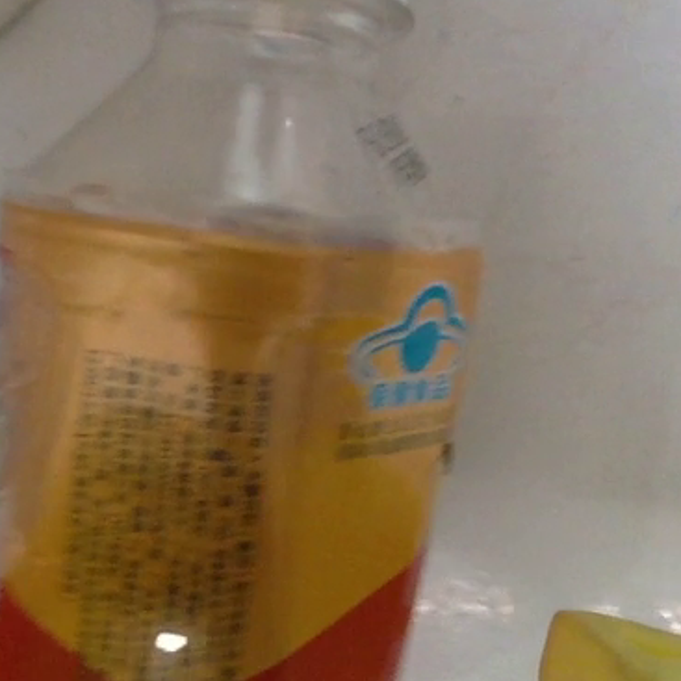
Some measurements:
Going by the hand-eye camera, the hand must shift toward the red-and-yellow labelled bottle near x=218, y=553 up.
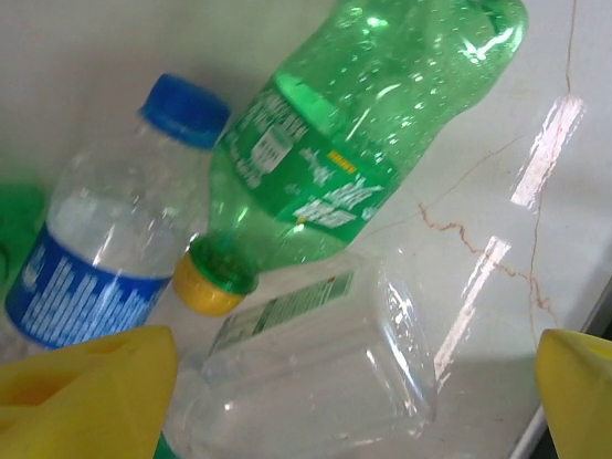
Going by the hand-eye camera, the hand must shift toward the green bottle up.
